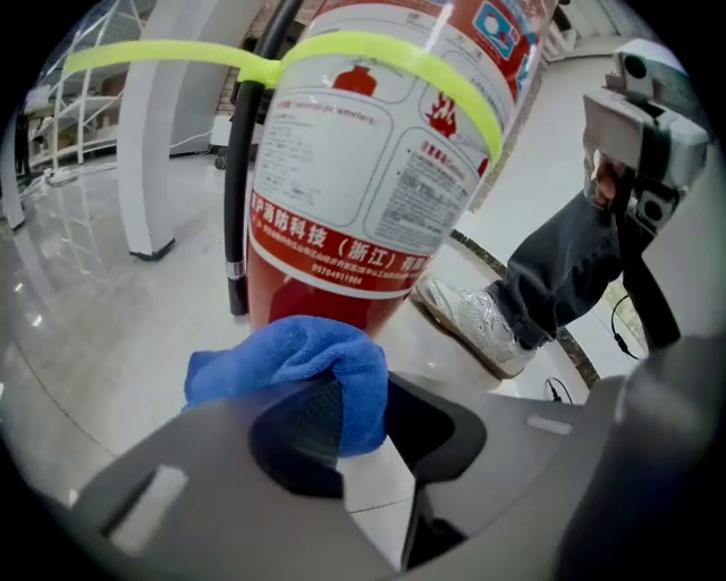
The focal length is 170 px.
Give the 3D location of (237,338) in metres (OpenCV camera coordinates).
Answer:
(-0.114, 0.048, 0.136)

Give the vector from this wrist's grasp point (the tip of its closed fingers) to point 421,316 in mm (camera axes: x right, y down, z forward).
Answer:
(98, -4, 177)

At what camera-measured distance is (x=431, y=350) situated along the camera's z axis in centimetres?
23.2

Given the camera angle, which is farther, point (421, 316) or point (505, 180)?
point (505, 180)

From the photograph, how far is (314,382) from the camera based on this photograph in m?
0.077

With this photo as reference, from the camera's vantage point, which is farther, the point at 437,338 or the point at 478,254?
the point at 478,254

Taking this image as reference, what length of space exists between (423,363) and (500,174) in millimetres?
2094

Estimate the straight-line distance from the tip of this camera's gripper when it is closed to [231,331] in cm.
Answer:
13.3

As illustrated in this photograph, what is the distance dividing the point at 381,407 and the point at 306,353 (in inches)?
2.06

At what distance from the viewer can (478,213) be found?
1527 mm

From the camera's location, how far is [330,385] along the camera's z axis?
3.11 inches

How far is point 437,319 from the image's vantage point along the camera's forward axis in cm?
28.7

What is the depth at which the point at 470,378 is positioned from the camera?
0.214 metres

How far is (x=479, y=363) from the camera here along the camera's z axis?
0.247m

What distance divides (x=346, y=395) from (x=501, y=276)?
1.590 metres

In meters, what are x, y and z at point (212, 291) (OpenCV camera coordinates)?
(-0.167, 0.004, 0.159)

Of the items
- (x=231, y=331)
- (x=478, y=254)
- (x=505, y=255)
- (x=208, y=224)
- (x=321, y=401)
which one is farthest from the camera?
(x=478, y=254)

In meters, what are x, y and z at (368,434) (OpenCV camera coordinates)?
(0.005, 0.086, 0.082)

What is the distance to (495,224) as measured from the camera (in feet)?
4.314

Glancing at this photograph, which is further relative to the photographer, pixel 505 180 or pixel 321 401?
pixel 505 180

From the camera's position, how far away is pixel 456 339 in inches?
10.80

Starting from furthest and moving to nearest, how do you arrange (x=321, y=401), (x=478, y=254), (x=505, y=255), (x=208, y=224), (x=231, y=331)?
(x=478, y=254), (x=505, y=255), (x=208, y=224), (x=231, y=331), (x=321, y=401)

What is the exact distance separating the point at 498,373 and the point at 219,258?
1.577ft

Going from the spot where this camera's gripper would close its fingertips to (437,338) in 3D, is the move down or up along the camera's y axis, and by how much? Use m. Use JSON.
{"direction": "down", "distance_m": 0.029}

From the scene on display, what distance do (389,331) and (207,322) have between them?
0.212m

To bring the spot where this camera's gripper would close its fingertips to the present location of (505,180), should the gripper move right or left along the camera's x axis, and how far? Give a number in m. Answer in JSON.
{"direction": "right", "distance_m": 1.390}

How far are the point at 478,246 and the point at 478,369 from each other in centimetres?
165.8
